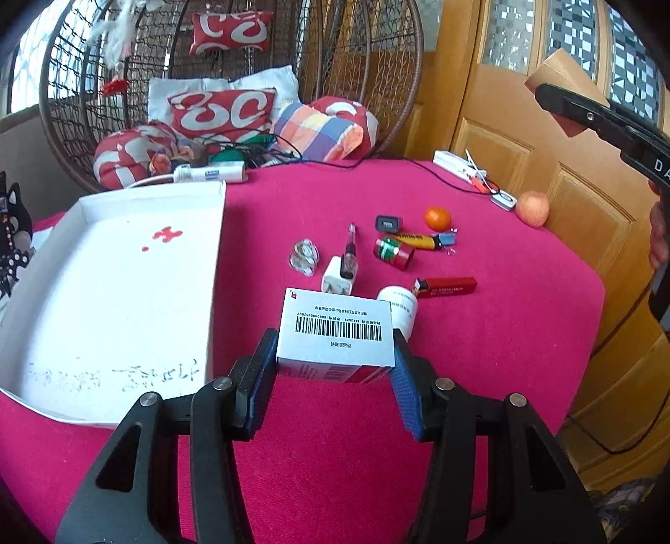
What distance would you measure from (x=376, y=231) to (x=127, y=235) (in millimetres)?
332

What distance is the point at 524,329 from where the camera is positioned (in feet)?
0.759

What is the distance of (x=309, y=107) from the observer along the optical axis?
0.612m

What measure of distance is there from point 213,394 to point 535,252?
1.680 feet

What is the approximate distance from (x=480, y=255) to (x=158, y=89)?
1024 mm

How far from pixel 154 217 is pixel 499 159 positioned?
77.1 centimetres

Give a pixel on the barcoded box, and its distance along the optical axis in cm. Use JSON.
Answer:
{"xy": [337, 335], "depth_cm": 9.9}

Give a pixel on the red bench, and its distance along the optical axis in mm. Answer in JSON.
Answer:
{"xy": [502, 335], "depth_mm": 223}

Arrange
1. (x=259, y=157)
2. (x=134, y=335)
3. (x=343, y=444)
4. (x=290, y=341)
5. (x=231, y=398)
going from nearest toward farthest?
(x=231, y=398) → (x=290, y=341) → (x=343, y=444) → (x=134, y=335) → (x=259, y=157)

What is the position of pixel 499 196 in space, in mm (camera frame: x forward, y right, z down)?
(502, 403, -187)

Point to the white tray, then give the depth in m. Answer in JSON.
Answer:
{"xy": [109, 293], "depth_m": 0.187}

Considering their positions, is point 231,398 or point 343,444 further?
point 343,444

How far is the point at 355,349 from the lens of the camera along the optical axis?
0.319ft

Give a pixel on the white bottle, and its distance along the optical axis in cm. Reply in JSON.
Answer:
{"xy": [400, 306], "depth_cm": 19.1}

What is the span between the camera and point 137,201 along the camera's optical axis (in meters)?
0.278

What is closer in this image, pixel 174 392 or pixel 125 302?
pixel 174 392

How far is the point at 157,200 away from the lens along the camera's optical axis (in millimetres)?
290

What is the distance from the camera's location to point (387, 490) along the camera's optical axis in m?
0.118

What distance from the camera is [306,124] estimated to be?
1.915 ft

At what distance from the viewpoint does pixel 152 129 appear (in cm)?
45.7

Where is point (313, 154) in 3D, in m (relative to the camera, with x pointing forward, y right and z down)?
(0.553, -0.043, -0.278)
